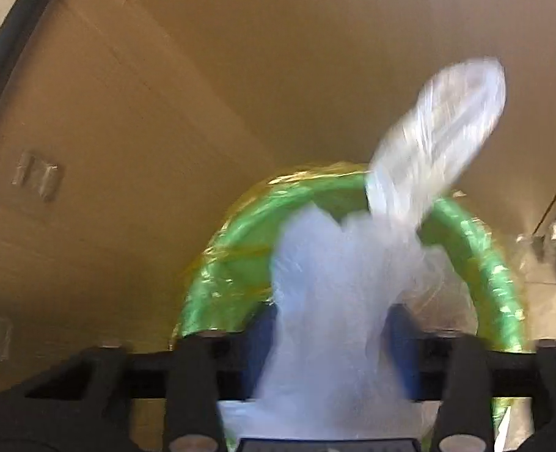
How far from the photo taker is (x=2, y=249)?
0.882ft

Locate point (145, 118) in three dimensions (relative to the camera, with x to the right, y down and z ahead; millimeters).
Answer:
(-120, -94, 390)

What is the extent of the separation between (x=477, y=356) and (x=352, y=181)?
1.146 feet

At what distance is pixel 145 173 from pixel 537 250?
0.720m

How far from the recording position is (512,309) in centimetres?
36.5

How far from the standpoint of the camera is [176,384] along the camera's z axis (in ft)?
0.248

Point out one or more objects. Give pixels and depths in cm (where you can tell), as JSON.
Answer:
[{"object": "crumpled clear plastic wrap", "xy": [343, 281]}, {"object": "green bin", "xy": [482, 256], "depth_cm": 38.6}]

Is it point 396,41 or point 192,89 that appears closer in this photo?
point 396,41

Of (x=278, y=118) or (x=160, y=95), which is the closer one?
(x=160, y=95)

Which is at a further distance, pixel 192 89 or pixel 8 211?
pixel 192 89

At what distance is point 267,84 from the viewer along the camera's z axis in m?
0.452

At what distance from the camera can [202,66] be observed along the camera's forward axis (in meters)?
0.434

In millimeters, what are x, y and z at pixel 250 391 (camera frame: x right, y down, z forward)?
(-6, 34, 90)

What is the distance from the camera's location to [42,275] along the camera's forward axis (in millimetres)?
304

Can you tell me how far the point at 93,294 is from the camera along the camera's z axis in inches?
14.07

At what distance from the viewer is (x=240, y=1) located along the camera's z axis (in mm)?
339

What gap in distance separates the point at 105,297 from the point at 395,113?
0.341m

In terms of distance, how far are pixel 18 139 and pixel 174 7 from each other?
6.90 inches
